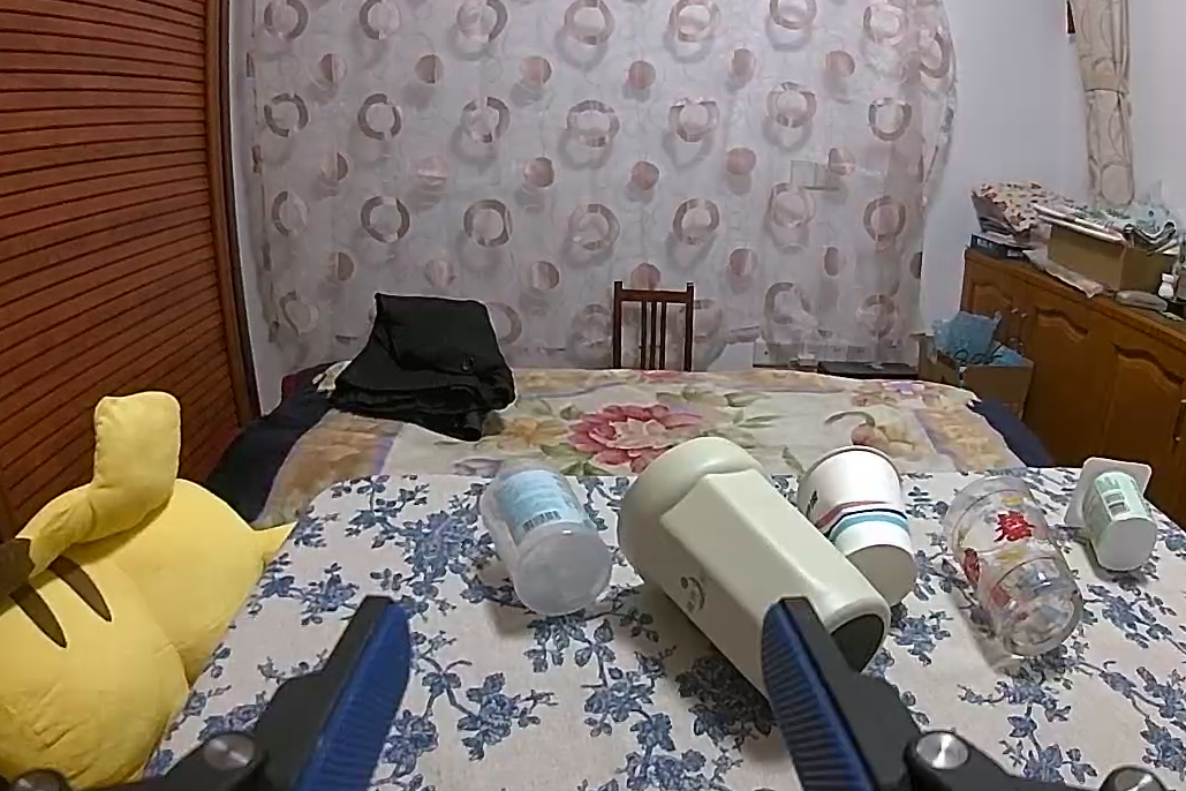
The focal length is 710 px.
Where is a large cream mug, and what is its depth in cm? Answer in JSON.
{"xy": [747, 573], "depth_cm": 30.3}
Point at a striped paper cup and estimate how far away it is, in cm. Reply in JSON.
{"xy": [862, 515], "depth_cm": 36.8}
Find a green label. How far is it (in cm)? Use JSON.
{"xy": [1116, 504], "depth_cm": 38.3}
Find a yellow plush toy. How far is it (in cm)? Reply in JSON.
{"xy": [90, 619], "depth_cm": 48.1}
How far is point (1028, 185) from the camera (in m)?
2.01
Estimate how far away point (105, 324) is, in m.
0.81
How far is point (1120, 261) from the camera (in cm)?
139.7
